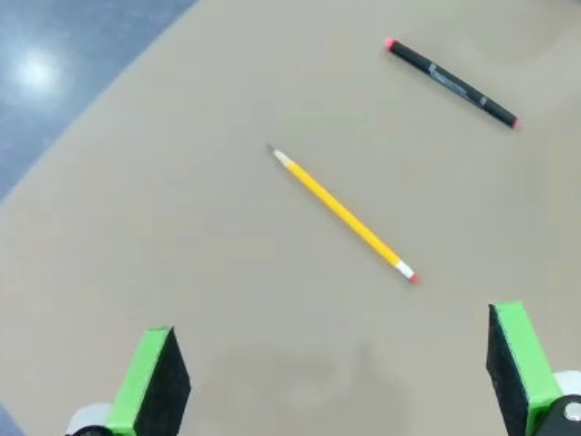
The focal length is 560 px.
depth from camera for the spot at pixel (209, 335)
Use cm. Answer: 42.6 centimetres.
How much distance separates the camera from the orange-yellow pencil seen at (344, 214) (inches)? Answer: 17.2 inches.
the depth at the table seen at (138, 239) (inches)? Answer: 17.8 inches.
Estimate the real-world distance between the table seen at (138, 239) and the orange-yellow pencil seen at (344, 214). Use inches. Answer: 6.7 inches.
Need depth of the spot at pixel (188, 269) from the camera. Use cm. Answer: 44.2 centimetres.
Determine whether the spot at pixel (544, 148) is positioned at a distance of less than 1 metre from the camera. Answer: Yes.
